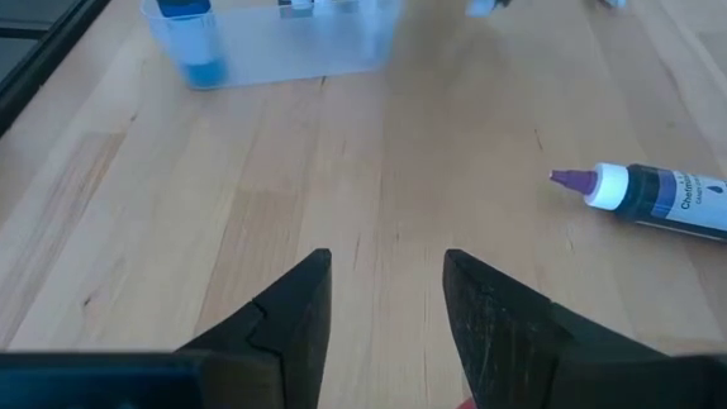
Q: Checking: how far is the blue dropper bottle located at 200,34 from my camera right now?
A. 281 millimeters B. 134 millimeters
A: A. 281 millimeters
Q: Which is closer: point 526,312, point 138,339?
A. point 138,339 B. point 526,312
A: B. point 526,312
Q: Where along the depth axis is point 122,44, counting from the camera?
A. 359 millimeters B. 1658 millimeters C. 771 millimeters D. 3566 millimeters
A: A. 359 millimeters
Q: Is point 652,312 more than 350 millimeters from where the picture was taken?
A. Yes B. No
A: B. No
